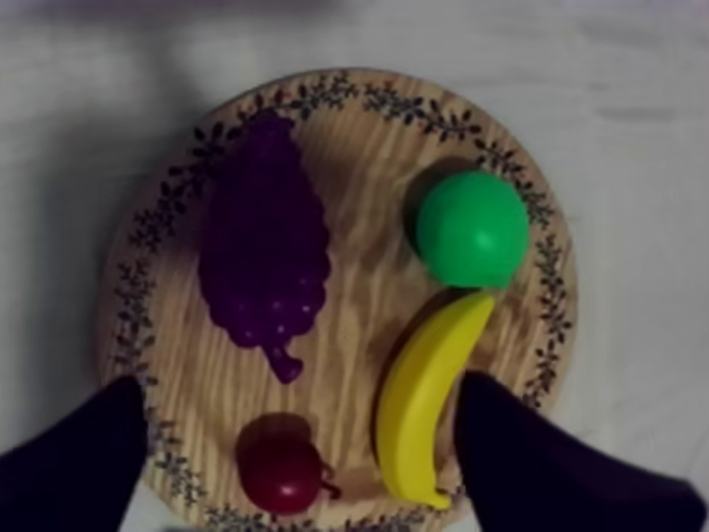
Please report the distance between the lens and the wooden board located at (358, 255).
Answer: Approx. 31.0 cm.
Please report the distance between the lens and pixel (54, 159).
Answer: Approx. 25.4 cm.
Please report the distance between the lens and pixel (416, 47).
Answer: Approx. 30.5 cm.
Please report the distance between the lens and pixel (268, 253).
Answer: Approx. 25.0 cm.
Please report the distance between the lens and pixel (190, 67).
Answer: Approx. 26.9 cm.
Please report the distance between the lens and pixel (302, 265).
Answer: Approx. 25.6 cm.
